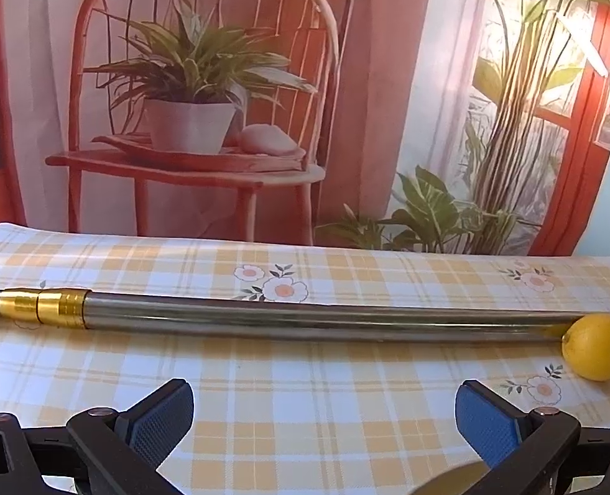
Does the camera see the telescopic pole at pixel 268,312 from a shorter distance than the spot at 536,243?
A: No
B: Yes
-> B
Which is farther from the spot the photo was taken from, the spot at 338,182 or the printed backdrop at pixel 238,41?
A: the spot at 338,182
B: the printed backdrop at pixel 238,41
-> A
Quick one: depth of the spot at 477,224?
A: 120.4 cm
B: 76.4 cm
-> B
